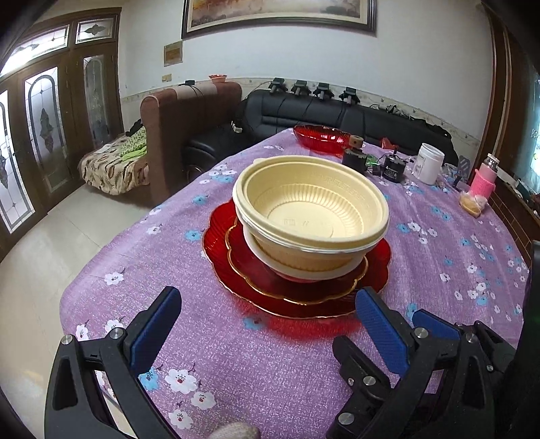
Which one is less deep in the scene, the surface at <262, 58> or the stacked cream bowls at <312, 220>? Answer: stacked cream bowls at <312, 220>
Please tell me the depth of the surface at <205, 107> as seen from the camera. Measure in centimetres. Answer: 126.9
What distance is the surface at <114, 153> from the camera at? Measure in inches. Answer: 61.0
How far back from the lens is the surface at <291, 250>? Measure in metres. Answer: 0.141
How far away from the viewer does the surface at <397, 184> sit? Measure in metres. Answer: 0.442
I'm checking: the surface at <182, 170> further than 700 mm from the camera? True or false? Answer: True.
